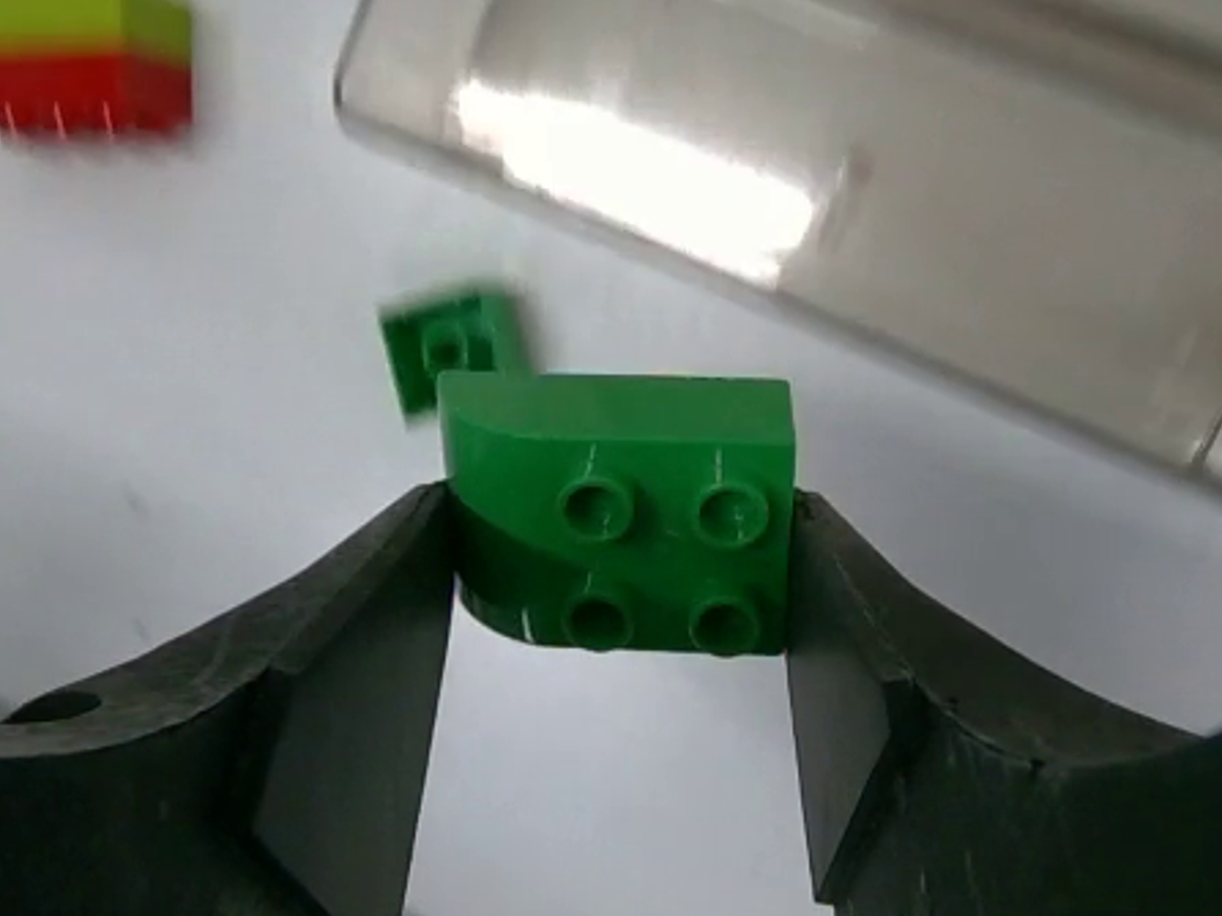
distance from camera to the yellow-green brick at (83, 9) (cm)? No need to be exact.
The camera is 29 centimetres from the yellow-green brick at (83, 9).
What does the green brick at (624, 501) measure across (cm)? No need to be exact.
It's about 4 centimetres across.
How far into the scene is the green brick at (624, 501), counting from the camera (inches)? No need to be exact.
About 5 inches.
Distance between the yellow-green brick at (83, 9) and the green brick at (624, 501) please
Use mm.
About 249 millimetres apart.
